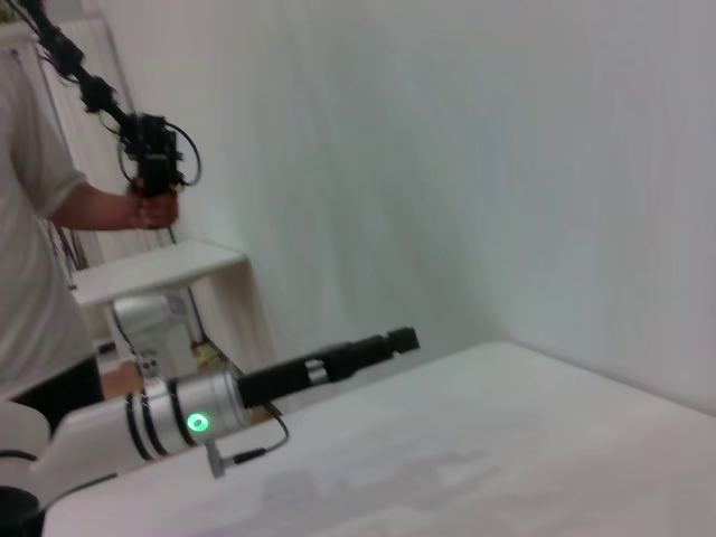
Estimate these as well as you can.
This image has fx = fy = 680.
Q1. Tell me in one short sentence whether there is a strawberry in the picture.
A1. No, there is no strawberry in the picture.

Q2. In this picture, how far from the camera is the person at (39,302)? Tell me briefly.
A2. From where the picture was taken, the person at (39,302) is about 39.4 inches away.

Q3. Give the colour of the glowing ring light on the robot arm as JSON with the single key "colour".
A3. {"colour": "green"}

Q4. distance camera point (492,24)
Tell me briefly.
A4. Point (492,24) has a depth from the camera of 29.9 inches.

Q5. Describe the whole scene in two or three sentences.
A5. A white and black robot arm with a lit ring reaches over a mostly bare white surface in front of a pale wall. On the left, a person in a light short-sleeved top holds a dark device attached to a jointed arm or cable. A smaller white table stands behind the robot arm, and the picture is slightly blurry.

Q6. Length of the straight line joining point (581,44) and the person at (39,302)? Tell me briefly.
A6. The estimated distance from the person at (39,302) to point (581,44) is 31.9 inches.

